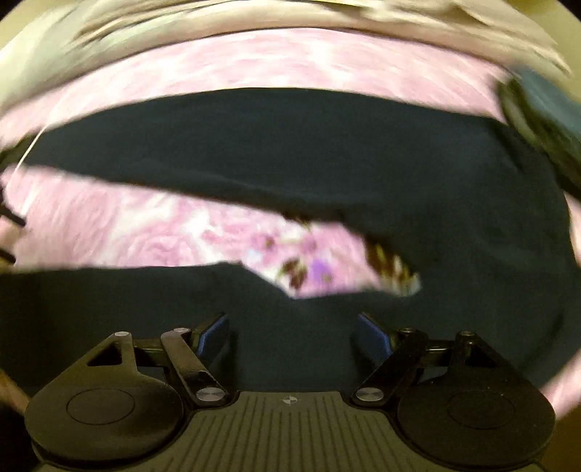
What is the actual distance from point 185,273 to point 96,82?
1.642 ft

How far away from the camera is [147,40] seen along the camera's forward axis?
411 millimetres

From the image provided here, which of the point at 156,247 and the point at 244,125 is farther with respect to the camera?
the point at 244,125

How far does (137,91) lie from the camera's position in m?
0.324

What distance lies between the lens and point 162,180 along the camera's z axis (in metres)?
0.239

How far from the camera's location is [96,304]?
0.190 metres

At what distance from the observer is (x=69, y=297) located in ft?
0.628

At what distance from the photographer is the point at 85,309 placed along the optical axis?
0.615 feet

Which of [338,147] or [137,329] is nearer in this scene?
[137,329]

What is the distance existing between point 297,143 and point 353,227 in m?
0.104

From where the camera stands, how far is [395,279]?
0.192m

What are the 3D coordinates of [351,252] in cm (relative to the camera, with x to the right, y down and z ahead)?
(4.8, 0.1, 20.4)

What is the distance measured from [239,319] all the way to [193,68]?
0.394m

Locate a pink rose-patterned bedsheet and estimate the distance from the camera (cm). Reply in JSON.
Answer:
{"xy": [127, 228], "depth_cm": 22.1}

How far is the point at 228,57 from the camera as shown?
35.2 cm

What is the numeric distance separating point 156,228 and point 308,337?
0.158 metres

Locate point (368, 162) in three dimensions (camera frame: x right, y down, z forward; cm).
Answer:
(7.4, -8.1, 23.7)

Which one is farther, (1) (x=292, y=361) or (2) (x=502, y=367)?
(1) (x=292, y=361)
